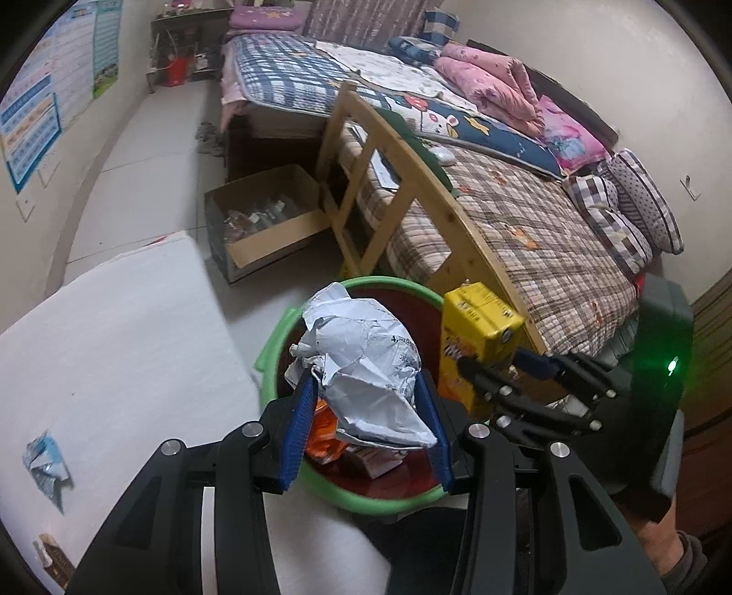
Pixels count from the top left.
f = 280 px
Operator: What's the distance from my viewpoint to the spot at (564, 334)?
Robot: Approximately 19.9 in
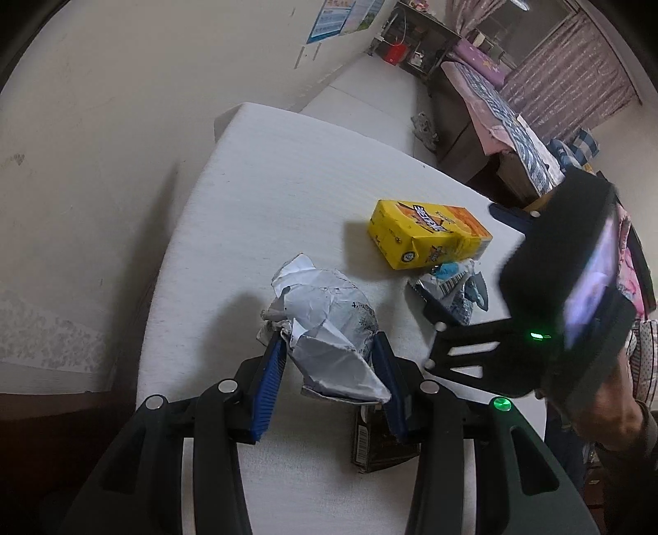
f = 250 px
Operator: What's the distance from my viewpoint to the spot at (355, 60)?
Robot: Approximately 56.9 in
